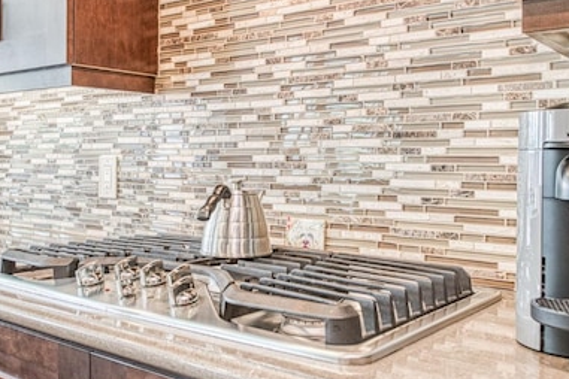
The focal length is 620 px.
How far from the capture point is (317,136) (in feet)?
4.44

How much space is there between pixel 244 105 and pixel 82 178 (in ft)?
2.21

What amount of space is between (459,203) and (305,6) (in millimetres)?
550

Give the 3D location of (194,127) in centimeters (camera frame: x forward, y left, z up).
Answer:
(158, 23, 16)

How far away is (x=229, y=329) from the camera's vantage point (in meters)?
0.81

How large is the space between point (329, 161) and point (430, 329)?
569 mm

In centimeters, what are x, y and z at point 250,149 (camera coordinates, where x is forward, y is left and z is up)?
(147, 8, 9)

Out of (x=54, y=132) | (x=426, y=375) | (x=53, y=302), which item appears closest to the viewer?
(x=426, y=375)

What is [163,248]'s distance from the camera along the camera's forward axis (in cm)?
129

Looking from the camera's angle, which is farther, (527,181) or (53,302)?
(53,302)

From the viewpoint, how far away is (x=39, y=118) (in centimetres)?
201

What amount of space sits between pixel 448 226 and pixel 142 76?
902 mm

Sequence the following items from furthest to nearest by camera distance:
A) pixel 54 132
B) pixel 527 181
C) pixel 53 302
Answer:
1. pixel 54 132
2. pixel 53 302
3. pixel 527 181

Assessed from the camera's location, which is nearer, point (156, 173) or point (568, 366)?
point (568, 366)

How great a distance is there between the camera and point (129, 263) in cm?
108

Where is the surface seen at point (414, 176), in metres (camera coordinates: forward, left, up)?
(1.22, -0.25, 0.03)

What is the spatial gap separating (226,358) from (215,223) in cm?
50

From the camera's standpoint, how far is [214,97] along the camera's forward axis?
5.04 ft

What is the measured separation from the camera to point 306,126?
1.37 m

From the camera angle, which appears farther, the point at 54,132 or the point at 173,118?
the point at 54,132

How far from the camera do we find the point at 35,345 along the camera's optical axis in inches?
38.0

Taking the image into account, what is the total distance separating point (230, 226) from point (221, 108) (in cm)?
43

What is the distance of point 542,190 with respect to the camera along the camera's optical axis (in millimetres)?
789
